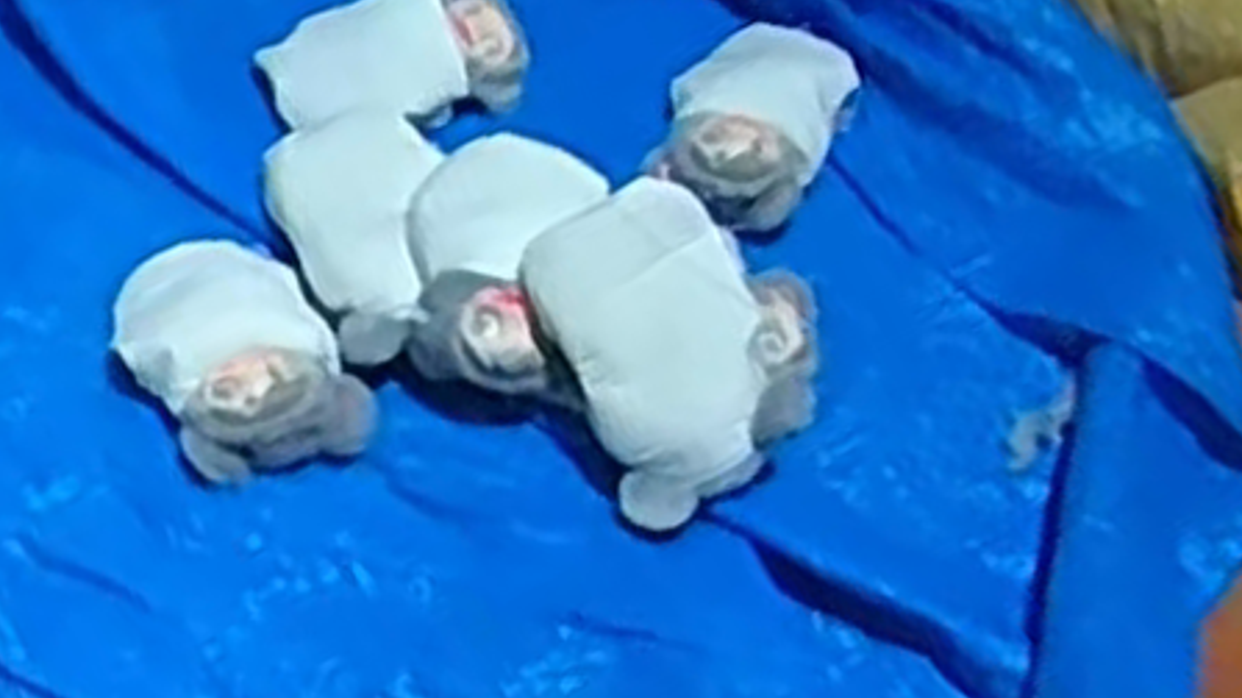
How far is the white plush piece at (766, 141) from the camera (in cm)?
143.4
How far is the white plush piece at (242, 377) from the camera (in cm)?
126.0
